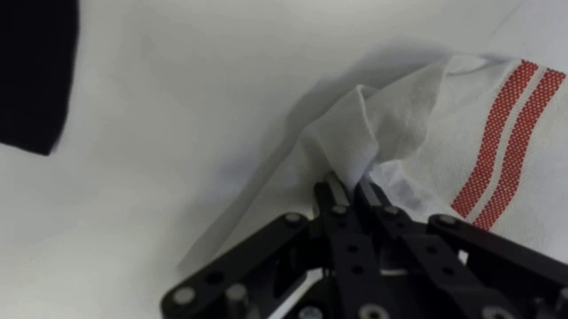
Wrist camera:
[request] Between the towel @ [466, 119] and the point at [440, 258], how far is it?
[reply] Roughly 0.100 m.
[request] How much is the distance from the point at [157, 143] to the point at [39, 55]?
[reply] About 0.068 m apart.
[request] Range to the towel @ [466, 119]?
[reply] The depth is 0.168 m.
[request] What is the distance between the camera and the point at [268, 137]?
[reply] The point at [268, 137] sits about 0.174 m away.
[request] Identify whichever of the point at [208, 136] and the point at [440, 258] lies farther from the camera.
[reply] The point at [208, 136], by depth.
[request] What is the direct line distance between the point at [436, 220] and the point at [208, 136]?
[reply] Looks like 0.117 m.
